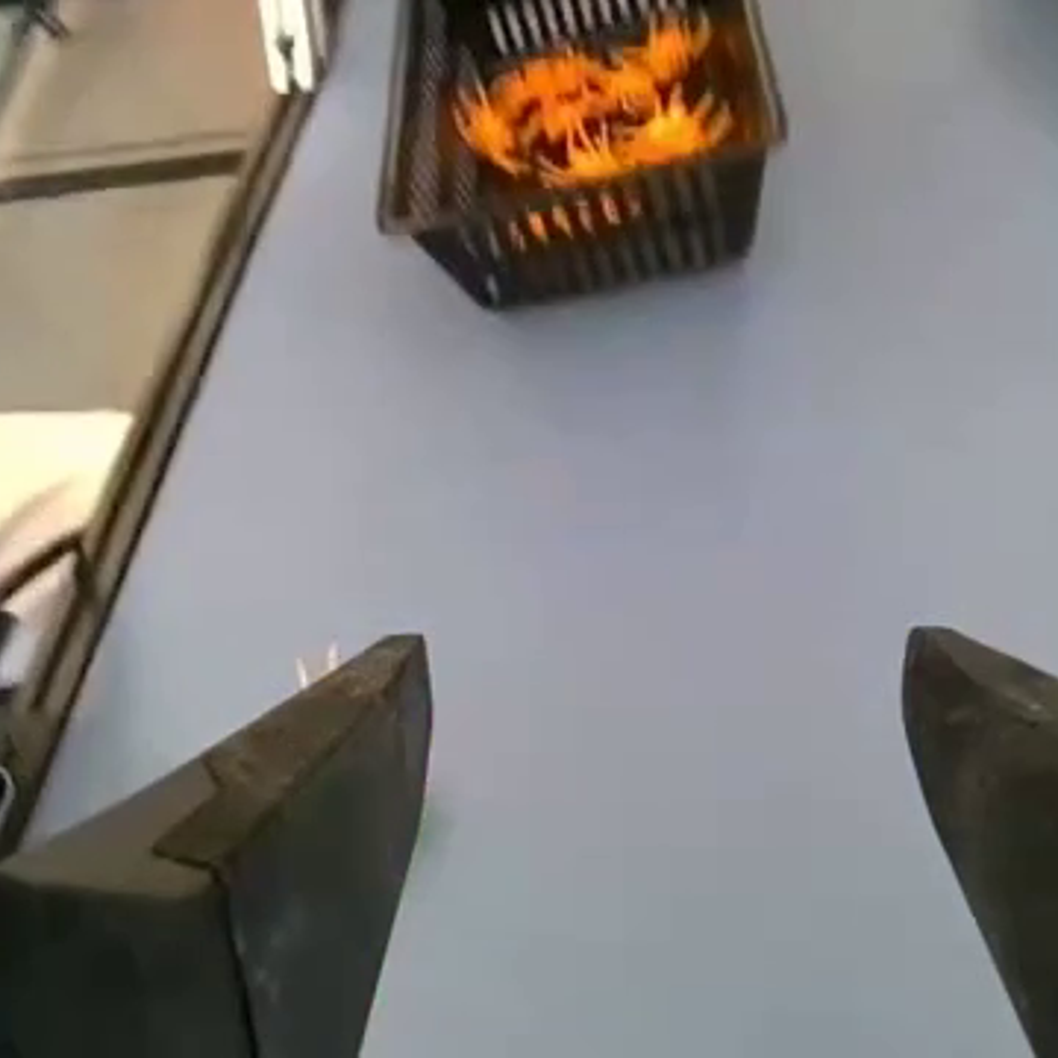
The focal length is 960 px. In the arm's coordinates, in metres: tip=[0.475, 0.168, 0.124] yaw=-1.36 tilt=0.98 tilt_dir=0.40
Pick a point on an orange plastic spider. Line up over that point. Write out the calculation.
Orange plastic spider: pixel (671, 48)
Going straight down, the gripper lands at: (775, 910)
Error right in the picture ≈ 0.000 m
Error up in the picture ≈ 0.281 m
Picture right, in the arm's axes = (cos(yaw), sin(yaw)) = (cos(-1.36), sin(-1.36)) = (0.209, -0.978)
Picture up, in the arm's axes = (-sin(yaw), cos(yaw)) = (0.978, 0.209)
Move = error right · picture right + error up · picture up = 0.000 · (0.209, -0.978) + 0.281 · (0.978, 0.209) = (0.275, 0.059) m
Goal = tip + move = (0.475, 0.168) + (0.275, 0.059) = (0.750, 0.227) m
Distance to move = √(0.275² + 0.059²) = 0.281 m
Lined up already (within 0.02 m)? 0.281 ≥ 0.02, so no
